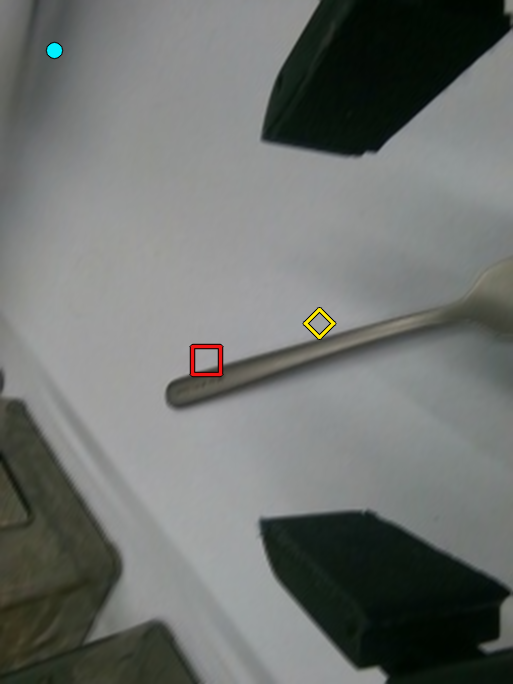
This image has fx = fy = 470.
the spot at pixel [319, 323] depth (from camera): 17 centimeters
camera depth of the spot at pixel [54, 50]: 34 centimeters
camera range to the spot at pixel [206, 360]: 20 centimeters
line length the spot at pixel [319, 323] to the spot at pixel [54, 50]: 31 centimeters
